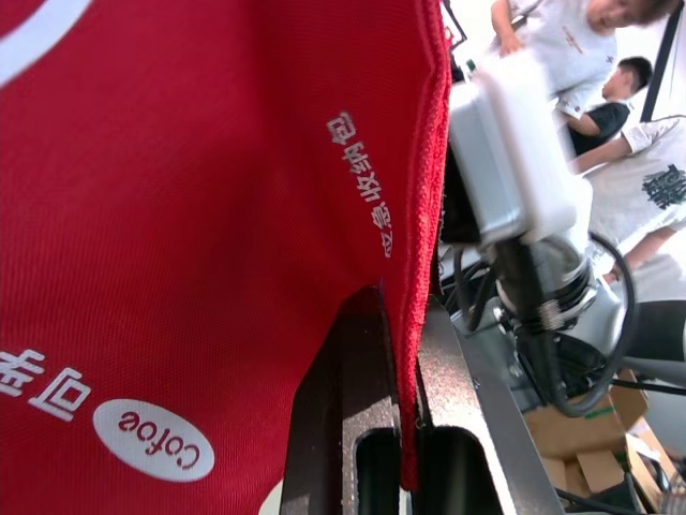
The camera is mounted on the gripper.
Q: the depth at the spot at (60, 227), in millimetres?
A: Approximately 92mm.
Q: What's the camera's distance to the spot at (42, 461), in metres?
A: Approximately 0.099m.
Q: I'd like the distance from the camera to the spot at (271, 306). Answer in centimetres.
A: Approximately 11.1cm.
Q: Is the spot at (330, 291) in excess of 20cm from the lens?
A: No.
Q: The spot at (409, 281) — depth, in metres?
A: Approximately 0.067m.
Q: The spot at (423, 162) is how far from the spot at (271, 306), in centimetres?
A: Approximately 6.4cm.
